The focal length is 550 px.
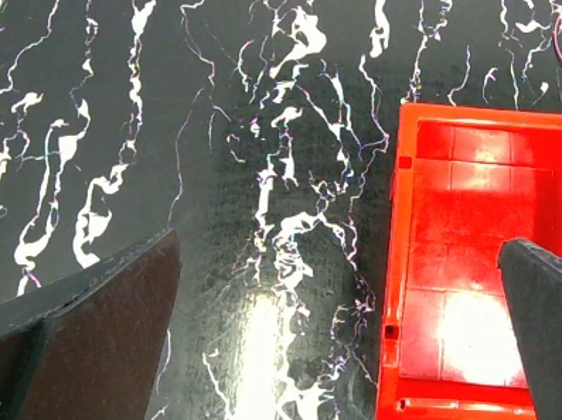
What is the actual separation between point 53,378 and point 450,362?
0.298 m

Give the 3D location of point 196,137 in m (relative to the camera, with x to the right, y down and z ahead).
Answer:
(-0.059, -0.051, 0.395)

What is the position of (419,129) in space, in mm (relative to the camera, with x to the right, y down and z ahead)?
(78, -45, 302)

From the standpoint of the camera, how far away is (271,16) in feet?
1.326

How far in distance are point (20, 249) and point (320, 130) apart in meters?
0.220

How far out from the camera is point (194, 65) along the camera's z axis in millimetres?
406

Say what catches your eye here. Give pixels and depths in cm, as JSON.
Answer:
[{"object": "table", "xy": [179, 45], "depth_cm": 41.0}]

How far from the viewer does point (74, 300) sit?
0.326 feet

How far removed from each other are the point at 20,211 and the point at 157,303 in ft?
1.008

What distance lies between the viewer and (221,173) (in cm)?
38.8

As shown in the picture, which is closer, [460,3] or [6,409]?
[6,409]

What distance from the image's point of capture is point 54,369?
0.091 m

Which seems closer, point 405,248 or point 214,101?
point 405,248

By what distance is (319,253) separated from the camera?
0.368 metres

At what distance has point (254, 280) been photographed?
0.372 m

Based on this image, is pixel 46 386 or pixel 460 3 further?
pixel 460 3

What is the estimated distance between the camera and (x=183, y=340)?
0.372 metres

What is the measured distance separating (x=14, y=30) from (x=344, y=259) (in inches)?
11.87
